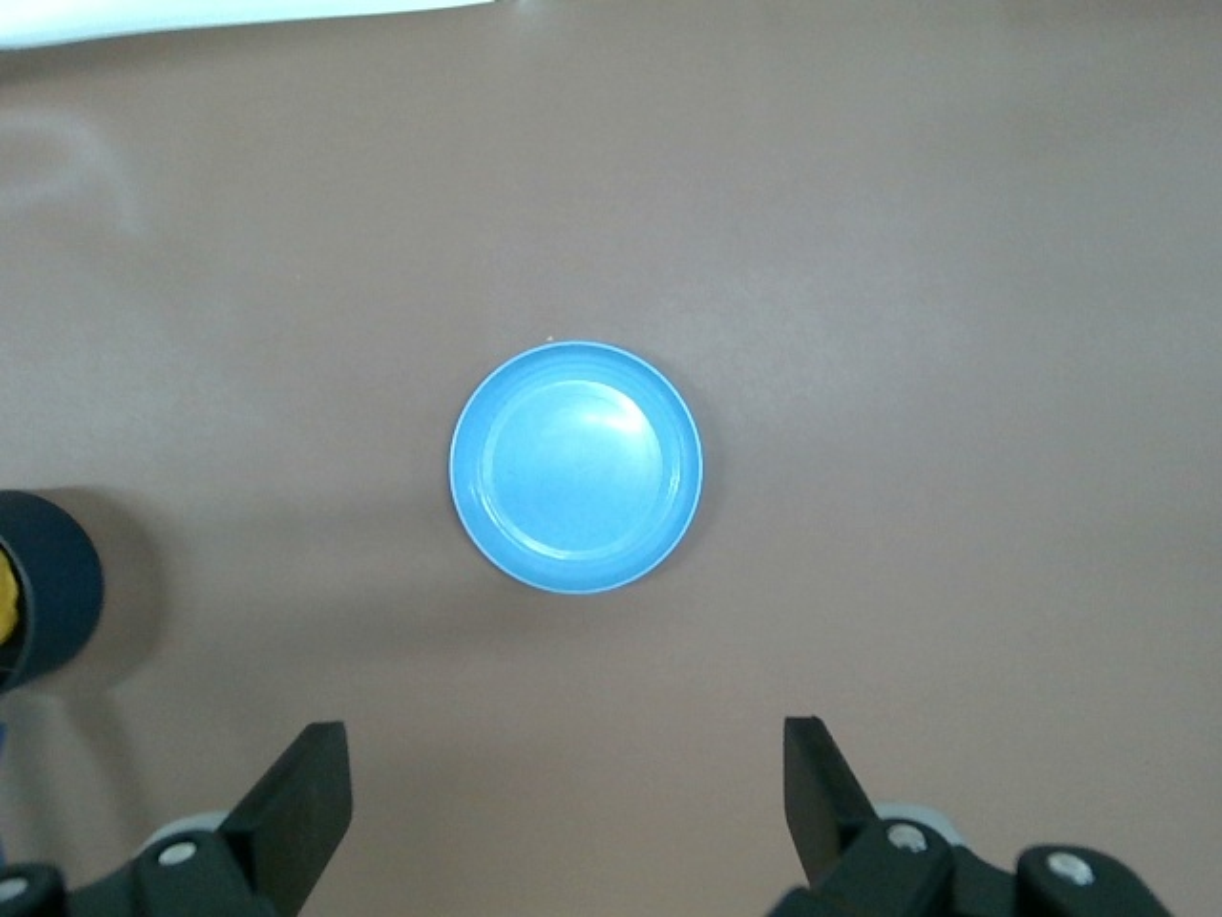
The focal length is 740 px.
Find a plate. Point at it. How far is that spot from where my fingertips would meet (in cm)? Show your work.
Where the fingertips would meet: at (567, 730), depth ≈ 16.4 cm
Plate: at (575, 449), depth ≈ 59.0 cm
Ahead = object depth − fingertip depth = 59.0 − 16.4 = 42.6 cm
Right of the fingertips ≈ -2.1 cm
Down from the fingertips ≈ -6.9 cm
Total distance = √(ahead² + right² + down²) = √(42.6² + (-2.1)² + (-6.9)²) = 43.2 cm
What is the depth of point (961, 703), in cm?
60.0
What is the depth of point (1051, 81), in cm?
56.9
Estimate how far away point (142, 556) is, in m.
0.612
